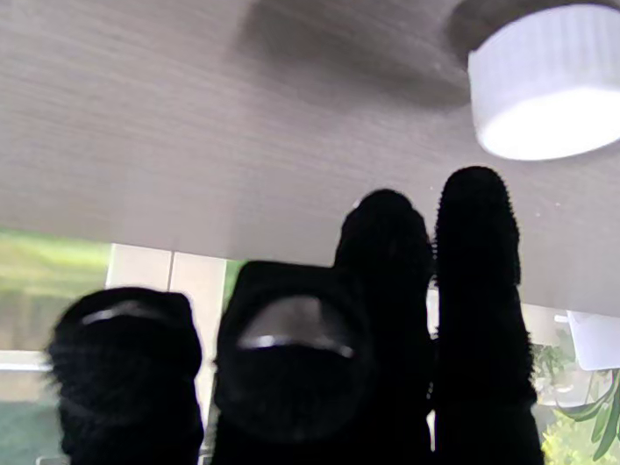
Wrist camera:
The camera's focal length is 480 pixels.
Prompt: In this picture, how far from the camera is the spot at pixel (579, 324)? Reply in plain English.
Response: Close to 0.568 m.

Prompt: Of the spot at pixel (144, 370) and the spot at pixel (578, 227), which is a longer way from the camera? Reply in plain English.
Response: Farther: the spot at pixel (578, 227)

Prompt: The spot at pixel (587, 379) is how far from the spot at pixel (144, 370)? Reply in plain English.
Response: ~0.637 m

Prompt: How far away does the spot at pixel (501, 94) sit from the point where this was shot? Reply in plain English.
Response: Its depth is about 0.088 m.

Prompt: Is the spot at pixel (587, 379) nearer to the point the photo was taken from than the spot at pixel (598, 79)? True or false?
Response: false

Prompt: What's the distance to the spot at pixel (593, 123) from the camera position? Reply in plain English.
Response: 0.086 m from the camera.

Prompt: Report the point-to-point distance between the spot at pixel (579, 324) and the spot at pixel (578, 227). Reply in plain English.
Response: Somewhere around 0.428 m.

